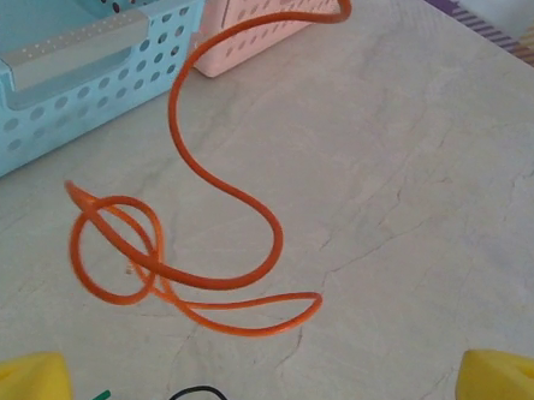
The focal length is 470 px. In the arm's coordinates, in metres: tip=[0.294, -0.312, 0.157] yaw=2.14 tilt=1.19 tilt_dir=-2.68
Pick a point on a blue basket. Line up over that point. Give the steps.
Blue basket: at (63, 89)
Spot straight below the gripper: below the picture
Offset right in the picture ~ -0.084 m
Offset up in the picture ~ 0.170 m
Picture right, in the arm's axes = (cos(yaw), sin(yaw)) = (cos(2.14), sin(2.14)) = (-0.539, 0.842)
Picture up, in the arm's axes = (-sin(yaw), cos(yaw)) = (-0.842, -0.539)
Move = offset right * picture right + offset up * picture up = -0.084 * (-0.539, 0.842) + 0.170 * (-0.842, -0.539) = (-0.098, -0.162) m
Goal = tip + move = (0.294, -0.312) + (-0.098, -0.162) = (0.196, -0.474) m
Length of the move = sqrt((-0.098)**2 + (-0.162)**2) = 0.189 m
Lined up before the move (within 0.02 m)? 0.189 >= 0.02, so no
